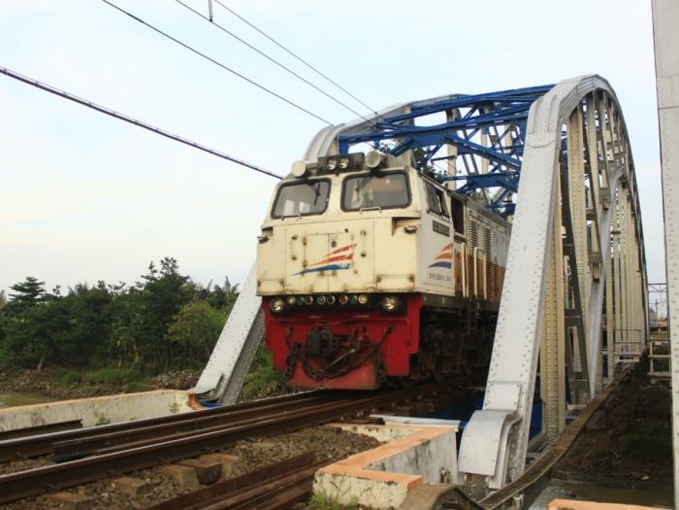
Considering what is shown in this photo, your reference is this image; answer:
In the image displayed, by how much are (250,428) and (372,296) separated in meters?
3.08

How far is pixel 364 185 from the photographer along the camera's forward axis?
9.37 metres

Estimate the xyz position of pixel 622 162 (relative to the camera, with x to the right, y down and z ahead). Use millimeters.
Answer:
(8458, -2756, 18817)

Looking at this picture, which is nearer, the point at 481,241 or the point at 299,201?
the point at 299,201

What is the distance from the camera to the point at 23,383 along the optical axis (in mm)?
29422

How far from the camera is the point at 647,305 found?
83.8 feet

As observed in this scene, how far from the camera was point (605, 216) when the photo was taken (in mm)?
14130

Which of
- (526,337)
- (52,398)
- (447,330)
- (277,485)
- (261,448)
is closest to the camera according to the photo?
(277,485)

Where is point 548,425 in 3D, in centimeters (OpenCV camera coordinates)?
(310, 253, 932)

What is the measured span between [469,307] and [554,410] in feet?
7.54

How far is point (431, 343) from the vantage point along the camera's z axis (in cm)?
964

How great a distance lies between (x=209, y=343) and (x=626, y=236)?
53.2 ft

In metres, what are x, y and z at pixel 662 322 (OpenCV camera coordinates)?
(20.35, 4.22, 39.69)

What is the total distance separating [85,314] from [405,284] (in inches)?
998

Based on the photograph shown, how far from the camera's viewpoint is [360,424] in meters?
7.12

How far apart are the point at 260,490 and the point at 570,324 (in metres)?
7.94

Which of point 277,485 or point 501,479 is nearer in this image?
point 277,485

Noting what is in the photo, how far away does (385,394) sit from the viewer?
9.39 m

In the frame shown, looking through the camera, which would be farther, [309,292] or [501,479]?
[309,292]

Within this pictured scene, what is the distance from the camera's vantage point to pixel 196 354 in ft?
86.0

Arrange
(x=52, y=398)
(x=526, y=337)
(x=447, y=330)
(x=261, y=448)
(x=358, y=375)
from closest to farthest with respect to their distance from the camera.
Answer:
(x=261, y=448)
(x=526, y=337)
(x=358, y=375)
(x=447, y=330)
(x=52, y=398)

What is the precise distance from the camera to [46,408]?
726 cm

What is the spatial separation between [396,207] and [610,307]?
10376 millimetres
